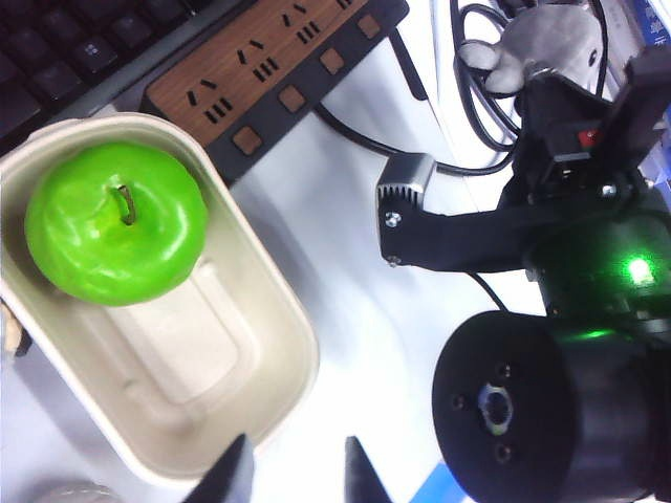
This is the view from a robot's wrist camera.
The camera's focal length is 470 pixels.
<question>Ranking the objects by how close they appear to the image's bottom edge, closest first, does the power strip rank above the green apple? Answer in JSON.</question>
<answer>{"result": "no"}</answer>
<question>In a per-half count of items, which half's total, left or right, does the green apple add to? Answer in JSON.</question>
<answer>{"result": "left"}</answer>
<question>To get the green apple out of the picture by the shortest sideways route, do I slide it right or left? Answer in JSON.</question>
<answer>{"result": "left"}</answer>
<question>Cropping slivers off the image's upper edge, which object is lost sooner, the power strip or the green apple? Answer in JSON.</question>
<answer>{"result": "the power strip"}</answer>
